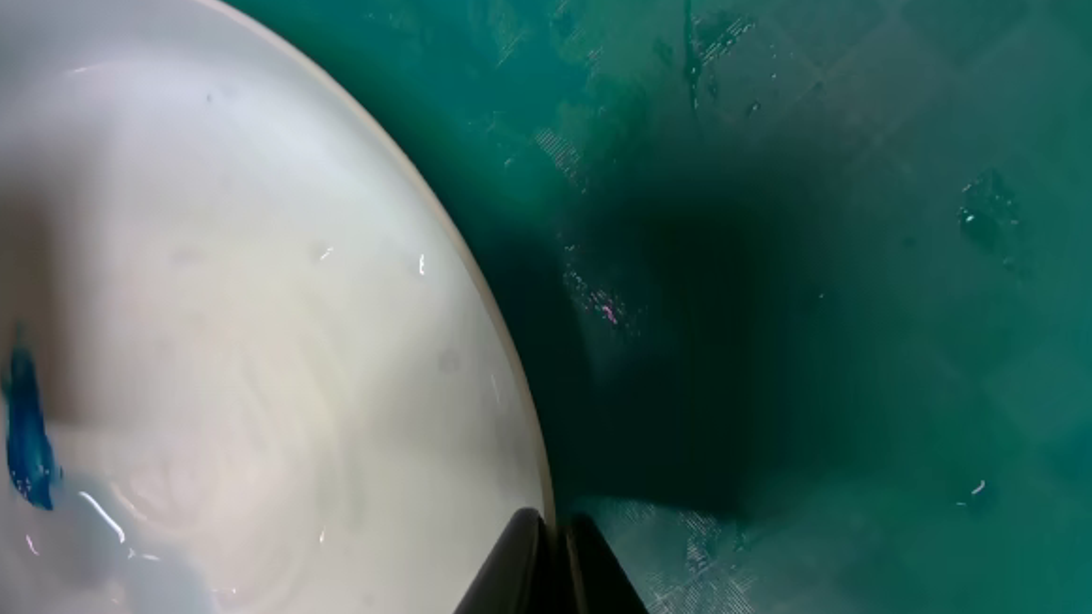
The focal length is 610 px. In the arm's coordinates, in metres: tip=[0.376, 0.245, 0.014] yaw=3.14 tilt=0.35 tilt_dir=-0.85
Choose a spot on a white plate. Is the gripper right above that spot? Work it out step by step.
White plate: at (236, 323)
Where the gripper would land: (570, 498)
Error right in the picture ≈ -0.067 m
Error up in the picture ≈ 0.030 m
Picture right, in the arm's axes = (cos(yaw), sin(yaw)) = (cos(3.14), sin(3.14)) = (-1.000, 0.002)
Picture up, in the arm's axes = (-sin(yaw), cos(yaw)) = (-0.002, -1.000)
Move = error right × picture right + error up × picture up = -0.067 × (-1.000, 0.002) + 0.030 × (-0.002, -1.000) = (0.067, -0.030) m
Target = tip + move = (0.376, 0.245) + (0.067, -0.030) = (0.443, 0.215) m
Length of the move = √(0.067² + (-0.030)²) = 0.073 m
Lined up (within 0.02 m)? 0.073 ≥ 0.02, so no
